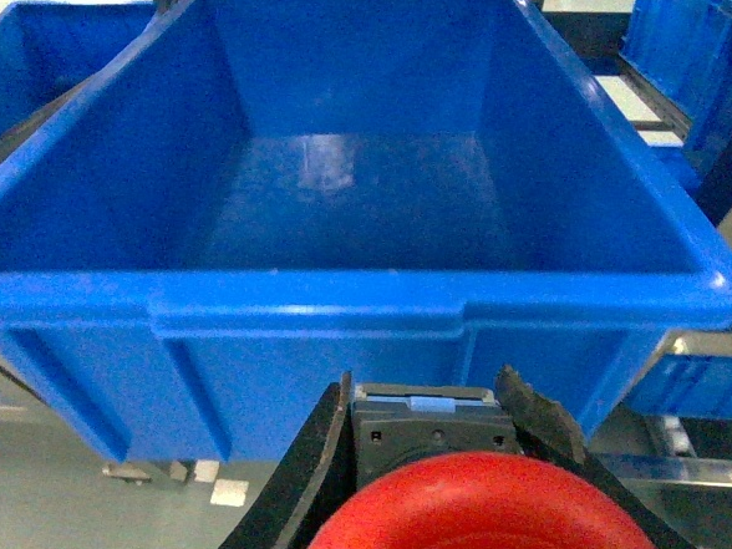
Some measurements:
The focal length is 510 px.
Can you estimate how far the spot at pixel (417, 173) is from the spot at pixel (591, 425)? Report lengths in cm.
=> Approx. 38.5 centimetres.
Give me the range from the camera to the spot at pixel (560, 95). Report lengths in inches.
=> Approx. 14.5 inches.
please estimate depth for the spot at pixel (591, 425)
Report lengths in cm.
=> Approx. 27.1 centimetres.
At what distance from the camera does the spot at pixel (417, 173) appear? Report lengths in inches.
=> Approx. 23.3 inches.
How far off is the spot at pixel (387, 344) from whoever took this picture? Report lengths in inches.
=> Approx. 8.5 inches.
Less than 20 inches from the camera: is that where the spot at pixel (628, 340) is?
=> Yep.
